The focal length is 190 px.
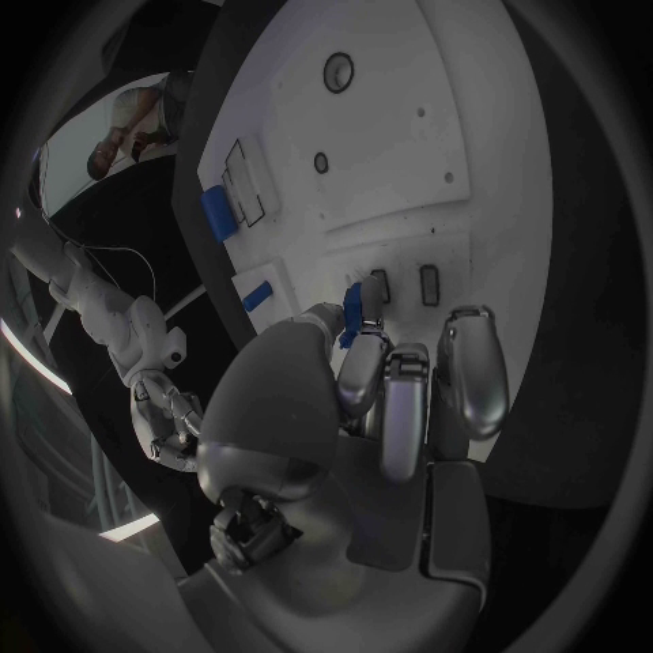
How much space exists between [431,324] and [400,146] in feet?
0.315

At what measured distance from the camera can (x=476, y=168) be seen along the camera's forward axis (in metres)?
0.066

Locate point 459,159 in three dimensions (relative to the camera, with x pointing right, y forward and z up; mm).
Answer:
(64, 65, 67)

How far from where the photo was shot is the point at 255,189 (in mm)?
151

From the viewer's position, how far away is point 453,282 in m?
0.098

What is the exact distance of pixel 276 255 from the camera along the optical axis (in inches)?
8.34

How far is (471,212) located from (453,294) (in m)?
0.042

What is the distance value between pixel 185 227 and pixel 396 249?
2.057ft

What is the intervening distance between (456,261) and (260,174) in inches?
6.82

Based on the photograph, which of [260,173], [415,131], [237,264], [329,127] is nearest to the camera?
[415,131]

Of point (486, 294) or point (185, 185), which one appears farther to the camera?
point (185, 185)

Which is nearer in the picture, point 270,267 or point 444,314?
point 444,314

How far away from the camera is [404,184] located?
8.9cm

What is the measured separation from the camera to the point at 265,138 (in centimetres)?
13.4

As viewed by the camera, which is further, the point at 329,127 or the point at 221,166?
the point at 221,166

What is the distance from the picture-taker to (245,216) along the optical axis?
180mm

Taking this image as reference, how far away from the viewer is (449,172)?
71mm

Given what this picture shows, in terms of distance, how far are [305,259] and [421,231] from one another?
4.56 inches

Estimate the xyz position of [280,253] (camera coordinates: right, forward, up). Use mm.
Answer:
(-57, 206, 70)

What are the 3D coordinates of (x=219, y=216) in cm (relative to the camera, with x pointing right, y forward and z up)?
(-14.8, 20.8, 12.0)

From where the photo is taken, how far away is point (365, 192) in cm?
10.6

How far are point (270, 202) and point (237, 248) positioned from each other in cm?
13.9

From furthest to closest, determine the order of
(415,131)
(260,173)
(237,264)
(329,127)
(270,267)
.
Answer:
(237,264) → (270,267) → (260,173) → (329,127) → (415,131)
